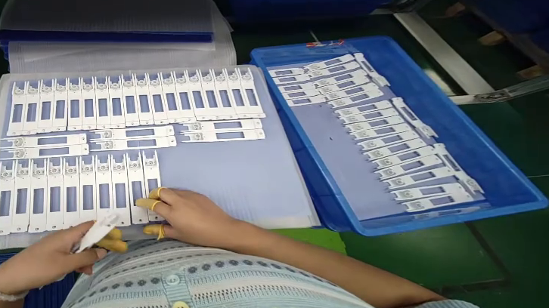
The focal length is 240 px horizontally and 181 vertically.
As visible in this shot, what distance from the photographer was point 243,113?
1.499ft

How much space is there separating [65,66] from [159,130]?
293 mm

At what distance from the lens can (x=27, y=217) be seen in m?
0.237

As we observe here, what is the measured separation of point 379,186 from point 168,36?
0.636 m

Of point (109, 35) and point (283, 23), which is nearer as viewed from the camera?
point (109, 35)

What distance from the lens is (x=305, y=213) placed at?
1.505 feet

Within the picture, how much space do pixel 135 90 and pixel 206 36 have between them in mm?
279

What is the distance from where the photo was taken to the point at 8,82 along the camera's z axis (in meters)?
0.258

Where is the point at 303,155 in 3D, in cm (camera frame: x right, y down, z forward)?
(5.0, 0.4, 58.9)

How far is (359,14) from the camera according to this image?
1095 mm

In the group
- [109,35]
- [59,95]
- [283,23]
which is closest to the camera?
[59,95]

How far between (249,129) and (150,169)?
0.642 ft

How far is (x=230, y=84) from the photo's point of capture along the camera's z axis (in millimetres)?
469

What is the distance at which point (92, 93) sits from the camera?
1.081 feet

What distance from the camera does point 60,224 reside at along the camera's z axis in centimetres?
25.8

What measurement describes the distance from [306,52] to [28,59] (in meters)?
0.696

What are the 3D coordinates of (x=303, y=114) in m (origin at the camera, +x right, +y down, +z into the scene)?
(0.063, -0.129, 0.695)

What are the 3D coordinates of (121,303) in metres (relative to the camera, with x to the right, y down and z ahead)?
(-0.106, 0.156, 0.163)

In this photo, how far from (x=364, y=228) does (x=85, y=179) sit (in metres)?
0.484

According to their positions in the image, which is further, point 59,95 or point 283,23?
point 283,23

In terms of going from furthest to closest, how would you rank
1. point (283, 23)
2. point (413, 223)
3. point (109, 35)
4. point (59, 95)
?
point (283, 23), point (413, 223), point (109, 35), point (59, 95)

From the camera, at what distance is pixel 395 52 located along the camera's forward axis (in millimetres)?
790
